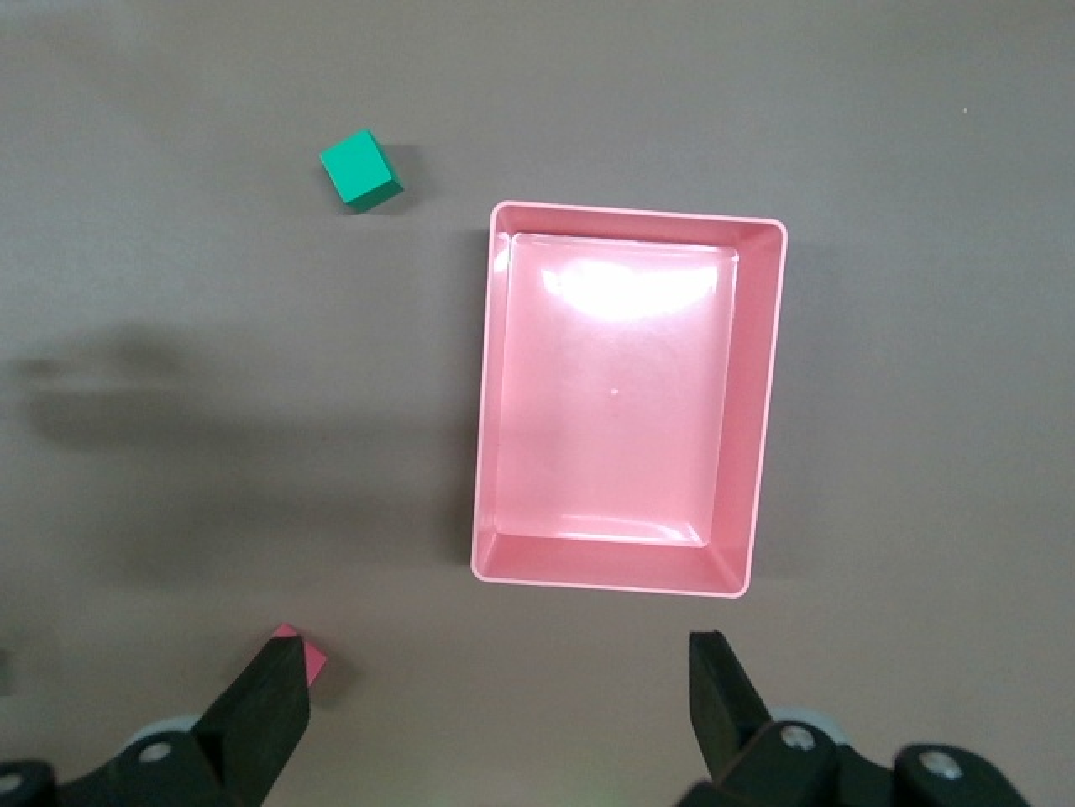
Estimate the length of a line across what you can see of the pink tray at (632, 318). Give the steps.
Actual span ~ 32.4 cm
Edges: (614, 586), (640, 212)
Apparent span = sqrt((640 - 614)**2 + (586 - 212)**2) = 375 px
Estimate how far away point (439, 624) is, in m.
0.672
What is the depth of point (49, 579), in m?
0.674
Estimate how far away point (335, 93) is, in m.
0.606
